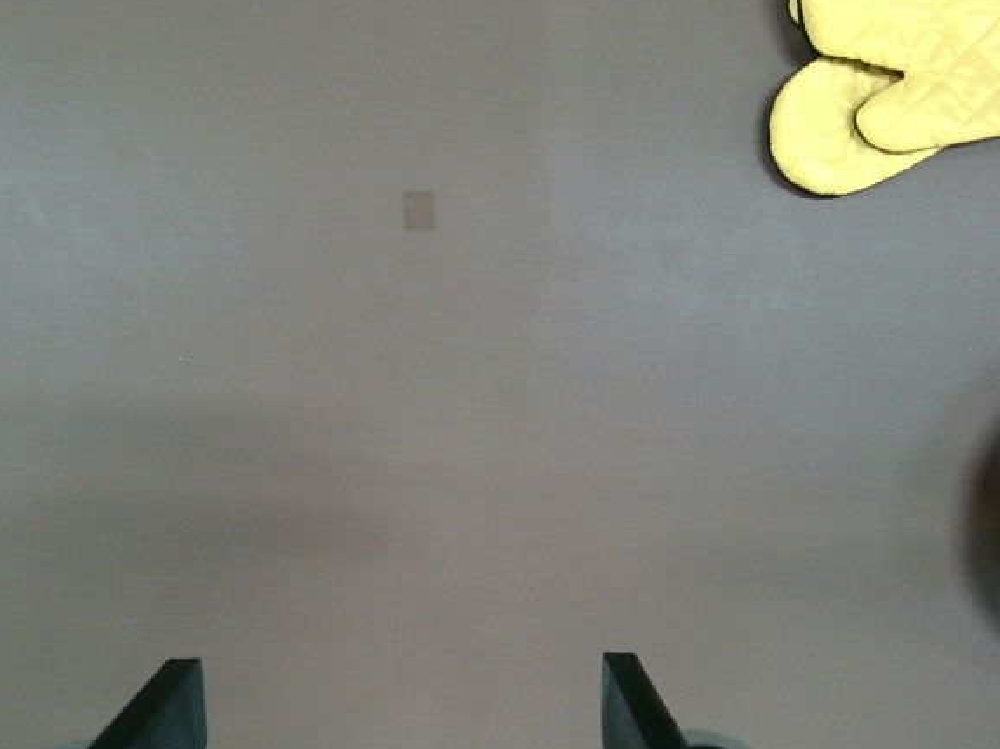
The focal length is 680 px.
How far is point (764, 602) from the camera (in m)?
0.557
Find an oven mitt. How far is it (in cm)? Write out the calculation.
Pixel: (820, 153)
Edge pixels: (808, 65), (872, 184)
Size in the image = √((872 − 808)² + (184 − 65)²) = 135 px
Real size ≈ 10.0 cm
Depth = focal length × real size / size in the image = 680 × 10.0 / 135 = 50.4 cm
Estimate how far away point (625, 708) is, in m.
0.127
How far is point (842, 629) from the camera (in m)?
0.559
